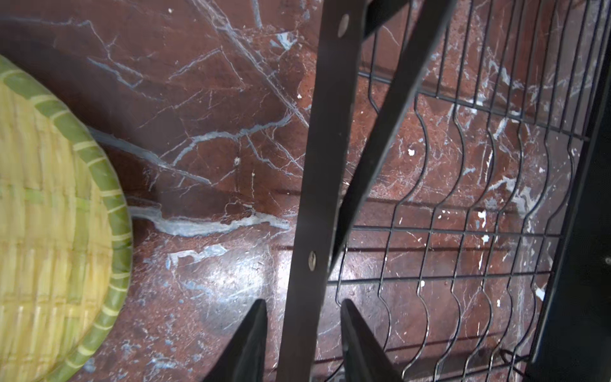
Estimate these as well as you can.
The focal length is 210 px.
i need the depth for point (463, 344)
In centimeters, please. -> approximately 23 cm
Estimate depth: point (206, 123). In centimeters, please. -> approximately 13 cm
What is the distance between the camera and point (403, 257)? In centimeters, please. -> approximately 19 cm
Estimate the camera's range to point (107, 84). In centimeters, please. -> approximately 12 cm
Point (105, 52) or point (379, 286), which one's closer? -> point (105, 52)
What is the distance between the camera and point (253, 362)? In centimeters, please. -> approximately 7 cm
